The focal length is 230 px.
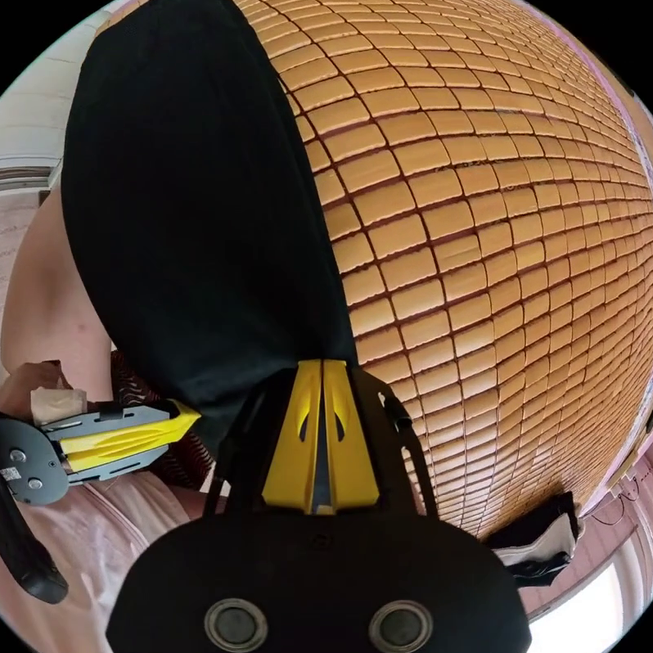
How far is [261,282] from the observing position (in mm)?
145

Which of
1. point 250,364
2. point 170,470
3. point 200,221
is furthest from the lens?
point 170,470

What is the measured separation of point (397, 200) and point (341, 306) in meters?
0.079

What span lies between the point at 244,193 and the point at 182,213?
0.147 feet

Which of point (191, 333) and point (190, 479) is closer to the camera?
point (191, 333)

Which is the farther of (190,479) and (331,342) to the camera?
(190,479)

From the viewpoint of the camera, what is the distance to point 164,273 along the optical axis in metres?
0.142

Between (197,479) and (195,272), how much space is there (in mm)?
483

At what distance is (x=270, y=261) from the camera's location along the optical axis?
5.53 inches

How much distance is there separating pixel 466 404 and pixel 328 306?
0.149 metres

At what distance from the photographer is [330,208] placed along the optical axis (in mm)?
137

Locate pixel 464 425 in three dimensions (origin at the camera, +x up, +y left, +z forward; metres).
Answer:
(-0.089, -0.130, 0.179)

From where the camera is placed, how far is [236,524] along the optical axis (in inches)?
1.54

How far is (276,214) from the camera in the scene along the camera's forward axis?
132mm

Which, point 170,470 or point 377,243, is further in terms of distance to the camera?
point 170,470

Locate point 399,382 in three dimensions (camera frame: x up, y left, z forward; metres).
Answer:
(-0.042, -0.057, 0.169)

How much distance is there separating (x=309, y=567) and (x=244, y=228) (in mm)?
160

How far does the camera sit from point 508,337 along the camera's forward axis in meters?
0.156

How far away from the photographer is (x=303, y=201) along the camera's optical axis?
0.427ft

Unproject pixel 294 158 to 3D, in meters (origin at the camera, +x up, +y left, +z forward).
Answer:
(0.103, 0.019, 0.121)

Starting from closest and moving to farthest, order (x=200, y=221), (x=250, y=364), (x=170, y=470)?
(x=200, y=221), (x=250, y=364), (x=170, y=470)

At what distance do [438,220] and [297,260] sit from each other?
97 millimetres

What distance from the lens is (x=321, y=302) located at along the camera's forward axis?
148mm
